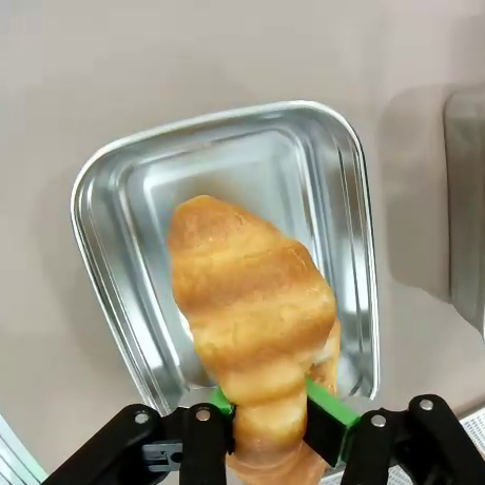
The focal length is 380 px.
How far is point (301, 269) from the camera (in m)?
0.113
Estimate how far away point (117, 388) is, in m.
0.240
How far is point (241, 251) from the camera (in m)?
0.110
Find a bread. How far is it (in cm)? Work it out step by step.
Position in the image: (253, 295)
Edges: (204, 363), (335, 320)
Apparent span = sqrt((335 - 204)**2 + (363 - 320)**2) = 138 px
True span ~ 4.3 cm
Depth = focal length * true span / apparent span = 380 * 4.3 / 138 = 11.8 cm
